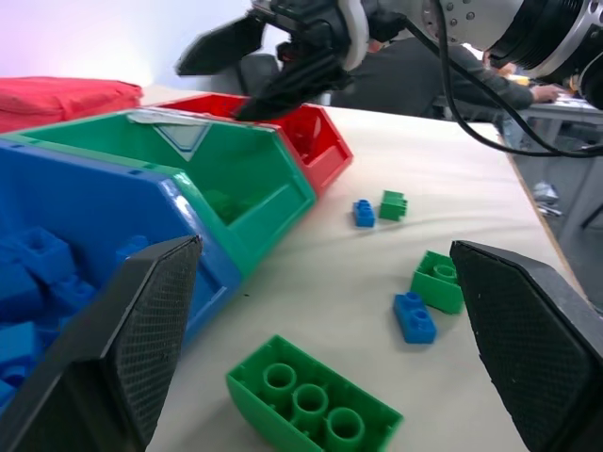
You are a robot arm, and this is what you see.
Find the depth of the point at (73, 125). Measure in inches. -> Around 10.2 in
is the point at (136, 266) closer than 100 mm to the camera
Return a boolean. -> True
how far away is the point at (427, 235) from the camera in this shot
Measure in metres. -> Around 0.319 m
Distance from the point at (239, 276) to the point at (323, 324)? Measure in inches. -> Around 2.3 in
